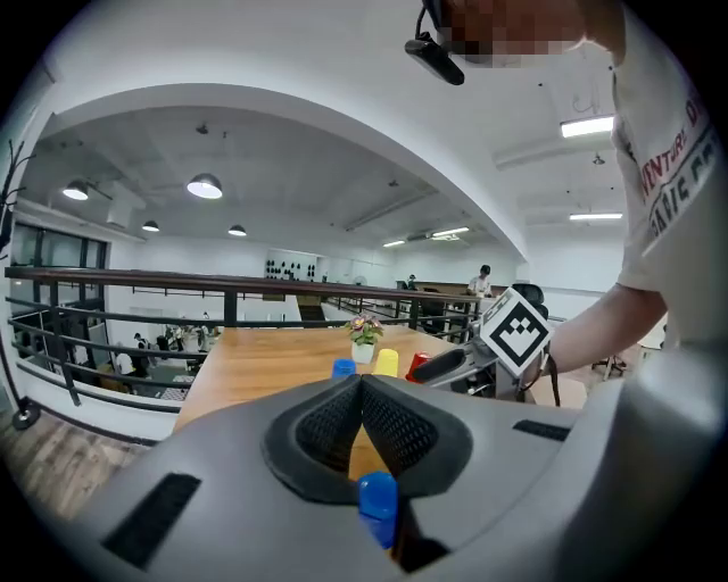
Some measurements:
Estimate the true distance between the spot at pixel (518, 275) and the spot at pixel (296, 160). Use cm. Looks like 600 centimetres.
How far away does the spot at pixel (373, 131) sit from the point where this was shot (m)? About 0.96 metres.
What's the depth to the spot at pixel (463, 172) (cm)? It's roughly 161 centimetres from the lens.
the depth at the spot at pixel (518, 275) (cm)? Depth: 373 centimetres.
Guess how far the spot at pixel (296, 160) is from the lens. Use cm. Around 272 centimetres.
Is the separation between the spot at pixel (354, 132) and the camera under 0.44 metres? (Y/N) N
